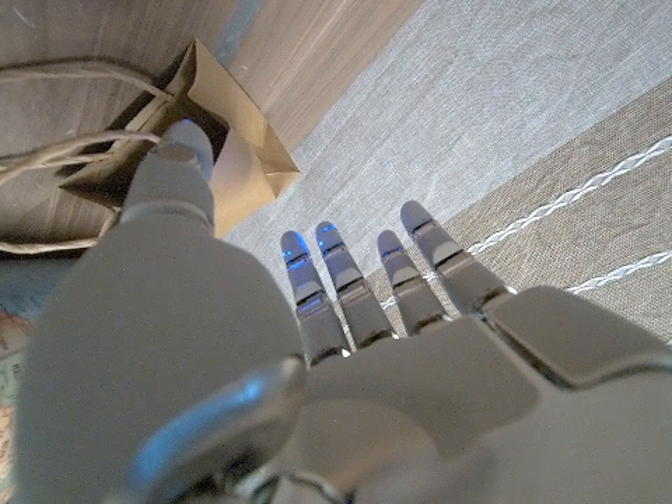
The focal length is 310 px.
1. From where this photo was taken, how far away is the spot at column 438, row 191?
431 mm
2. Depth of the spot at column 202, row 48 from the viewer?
184 mm
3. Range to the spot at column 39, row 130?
157 mm
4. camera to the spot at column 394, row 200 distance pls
464 mm
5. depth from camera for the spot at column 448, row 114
393 mm
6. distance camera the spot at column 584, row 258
382 mm
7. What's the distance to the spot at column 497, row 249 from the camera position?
424 mm
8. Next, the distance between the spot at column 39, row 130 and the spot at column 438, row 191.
398 mm
